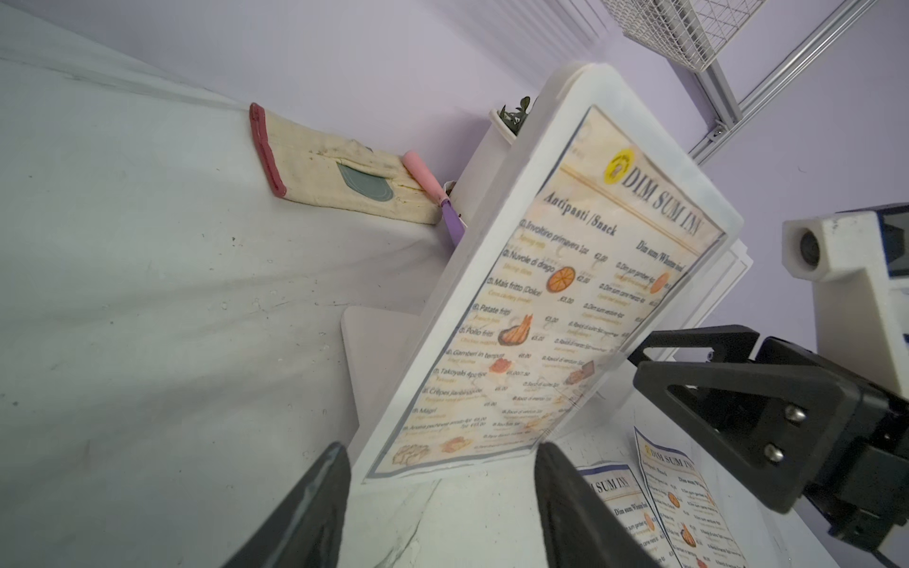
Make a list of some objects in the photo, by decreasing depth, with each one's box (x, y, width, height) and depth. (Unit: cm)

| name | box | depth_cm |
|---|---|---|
| pink and purple tool | [402, 151, 63, 95] | 47.2 |
| white planter box | [450, 110, 66, 116] | 46.5 |
| printed paper menu | [635, 428, 112, 140] | 33.6 |
| printed paper menu | [578, 464, 101, 104] | 31.0 |
| printed paper menu | [368, 106, 355, 372] | 14.1 |

